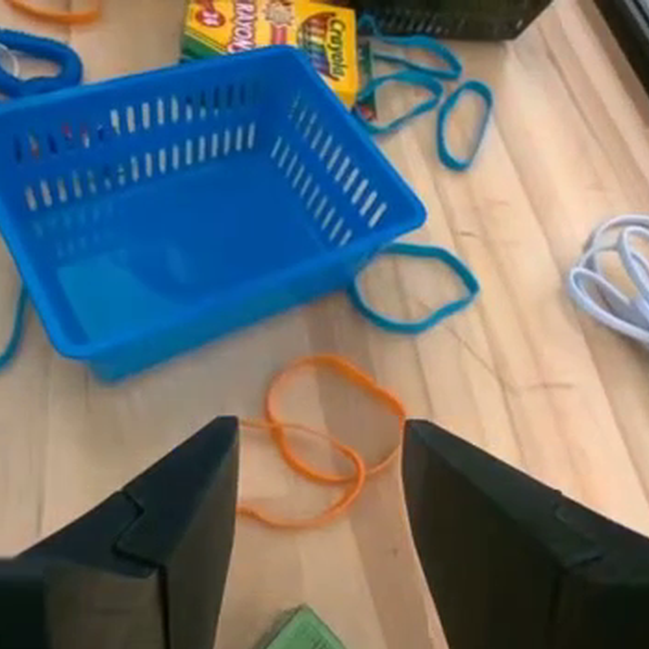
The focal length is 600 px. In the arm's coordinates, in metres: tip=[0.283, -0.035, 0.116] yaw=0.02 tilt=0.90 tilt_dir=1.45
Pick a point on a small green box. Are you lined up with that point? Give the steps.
Small green box: pixel (308, 638)
Going straight down, the gripper lands at: (242, 564)
Error right in the picture ≈ 0.018 m
Error up in the picture ≈ -0.025 m
Picture right, in the arm's axes = (cos(yaw), sin(yaw)) = (cos(0.02), sin(0.02)) = (1.000, 0.020)
Picture up, in the arm's axes = (-sin(yaw), cos(yaw)) = (-0.020, 1.000)
Move = error right · picture right + error up · picture up = 0.018 · (1.000, 0.020) + (-0.025) · (-0.020, 1.000) = (0.018, -0.025) m
Target = tip + move = (0.283, -0.035) + (0.018, -0.025) = (0.301, -0.060) m
Length of the move = √(0.018² + (-0.025)²) = 0.031 m
Lined up (within 0.02 m)? 0.031 ≥ 0.02, so no
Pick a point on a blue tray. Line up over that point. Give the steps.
Blue tray: pixel (188, 186)
Going straight down, the gripper lands at: (242, 564)
Error right in the picture ≈ -0.034 m
Error up in the picture ≈ 0.175 m
Picture right, in the arm's axes = (cos(yaw), sin(yaw)) = (cos(0.02), sin(0.02)) = (1.000, 0.020)
Picture up, in the arm's axes = (-sin(yaw), cos(yaw)) = (-0.020, 1.000)
Move = error right · picture right + error up · picture up = -0.034 · (1.000, 0.020) + 0.175 · (-0.020, 1.000) = (-0.038, 0.174) m
Target = tip + move = (0.283, -0.035) + (-0.038, 0.174) = (0.245, 0.139) m
Length of the move = √((-0.038)² + 0.174²) = 0.178 m
Lined up already (within 0.02 m)? 0.178 ≥ 0.02, so no
